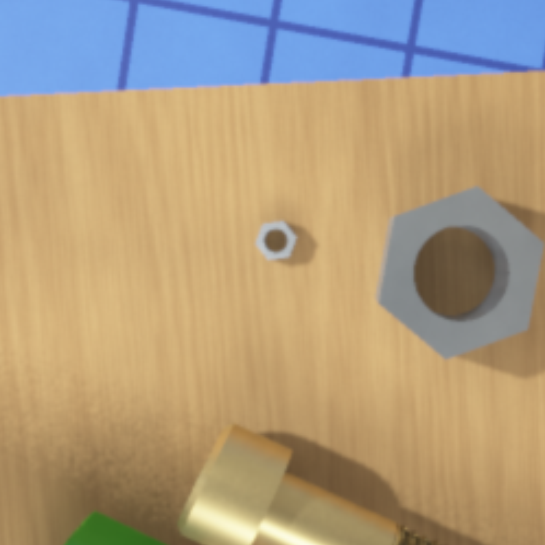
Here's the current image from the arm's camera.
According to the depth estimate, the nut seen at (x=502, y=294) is 22 cm from the camera.
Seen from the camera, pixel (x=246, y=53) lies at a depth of 24 cm.
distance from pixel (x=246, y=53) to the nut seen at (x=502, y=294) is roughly 9 cm
